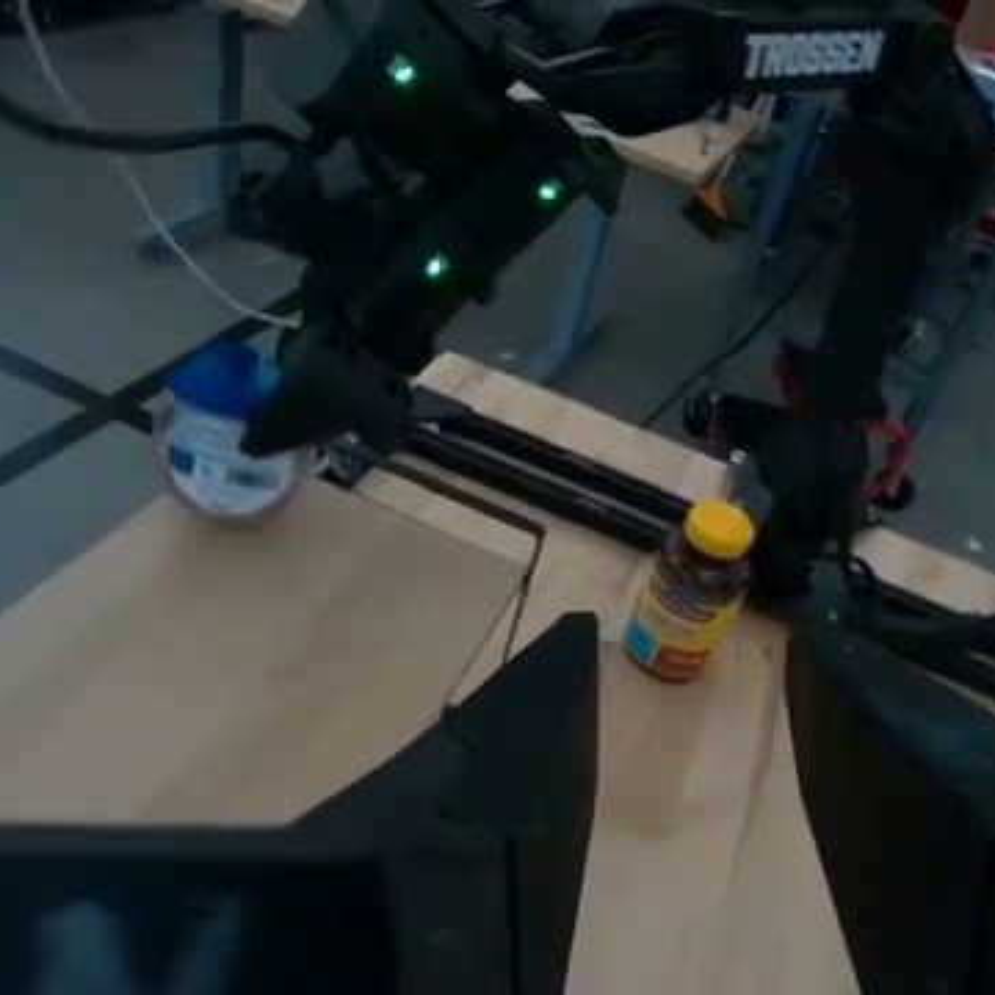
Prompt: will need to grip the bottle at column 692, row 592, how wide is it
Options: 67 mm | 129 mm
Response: 67 mm

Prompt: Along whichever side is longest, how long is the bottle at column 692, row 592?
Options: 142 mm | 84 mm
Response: 142 mm

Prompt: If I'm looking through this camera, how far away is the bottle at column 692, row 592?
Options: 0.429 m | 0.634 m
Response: 0.634 m

